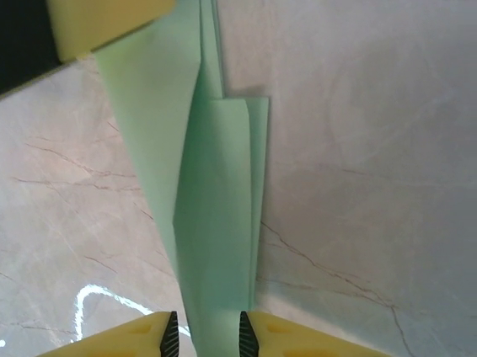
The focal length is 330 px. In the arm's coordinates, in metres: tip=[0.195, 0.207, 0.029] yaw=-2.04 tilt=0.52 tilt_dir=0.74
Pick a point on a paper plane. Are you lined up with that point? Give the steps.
Paper plane: at (211, 211)
Spot straight below the gripper: (237, 292)
Gap right in the image ~ -0.008 m
Gap up in the image ~ 0.027 m
Image right, in the arm's axes = (cos(yaw), sin(yaw)) = (cos(-2.04), sin(-2.04)) = (-0.452, -0.892)
Image up, in the arm's axes = (-sin(yaw), cos(yaw)) = (0.892, -0.452)
Move = gap right * image right + gap up * image up = -0.008 * (-0.452, -0.892) + 0.027 * (0.892, -0.452) = (0.028, -0.005) m
Target = tip + move = (0.195, 0.207) + (0.028, -0.005) = (0.223, 0.202) m
Length of the move = sqrt(0.028**2 + (-0.005)**2) = 0.028 m
Lined up (within 0.02 m)? 0.028 >= 0.02, so no
